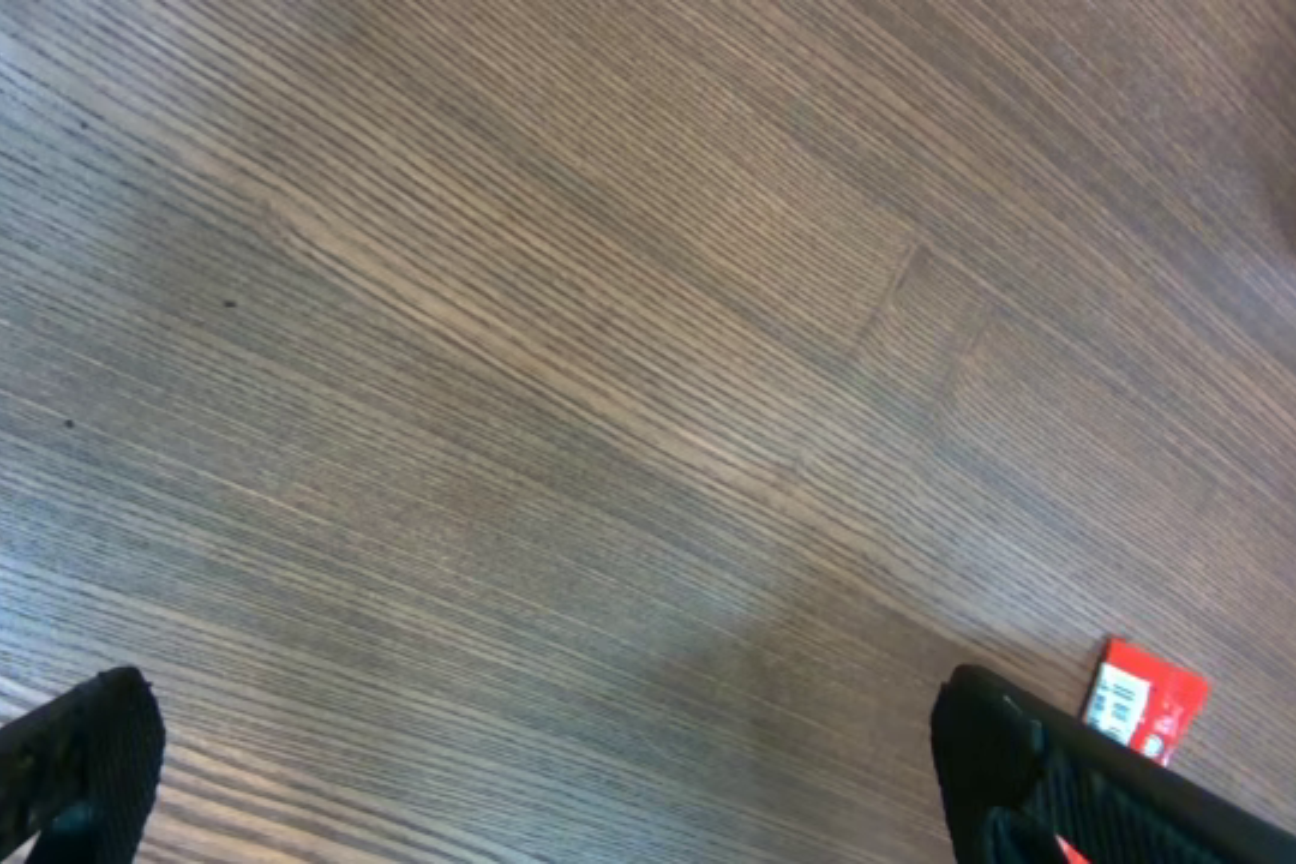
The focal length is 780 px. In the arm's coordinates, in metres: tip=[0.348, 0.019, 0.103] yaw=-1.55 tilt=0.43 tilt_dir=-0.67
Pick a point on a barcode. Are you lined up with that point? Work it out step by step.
Barcode: at (1117, 706)
Spot straight below the gripper: (424, 502)
Offset right in the picture: about 0.263 m
Offset up in the picture: about -0.094 m
Picture right, in the arm's axes = (cos(yaw), sin(yaw)) = (cos(-1.55), sin(-1.55)) = (0.021, -1.000)
Picture up, in the arm's axes = (-sin(yaw), cos(yaw)) = (1.000, 0.021)
Move = offset right * picture right + offset up * picture up = 0.263 * (0.021, -1.000) + (-0.094) * (1.000, 0.021) = (-0.088, -0.265) m
Goal = tip + move = (0.348, 0.019) + (-0.088, -0.265) = (0.260, -0.246) m
Distance to move = sqrt((-0.088)^2 + (-0.265)^2) = 0.279 m
Lined up (within 0.02 m)? 0.279 >= 0.02, so no
